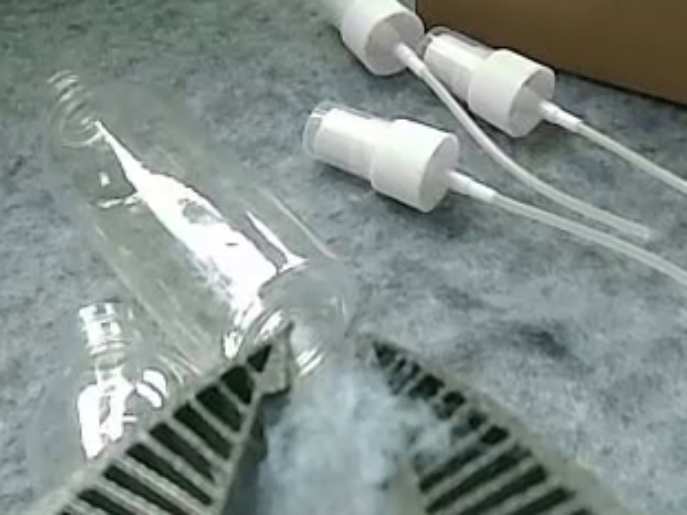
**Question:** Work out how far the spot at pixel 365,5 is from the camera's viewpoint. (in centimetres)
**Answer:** Maybe 31.8 cm.

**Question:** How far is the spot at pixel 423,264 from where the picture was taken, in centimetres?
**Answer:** It's about 26.9 cm away.

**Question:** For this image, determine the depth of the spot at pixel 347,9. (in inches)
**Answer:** Maybe 12.8 in.

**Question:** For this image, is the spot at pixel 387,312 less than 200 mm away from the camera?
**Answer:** nope

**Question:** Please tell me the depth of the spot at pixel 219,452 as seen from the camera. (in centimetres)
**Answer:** Depth: 11.4 cm.

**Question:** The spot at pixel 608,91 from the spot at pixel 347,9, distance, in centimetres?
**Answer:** Roughly 8.8 cm in a straight line.

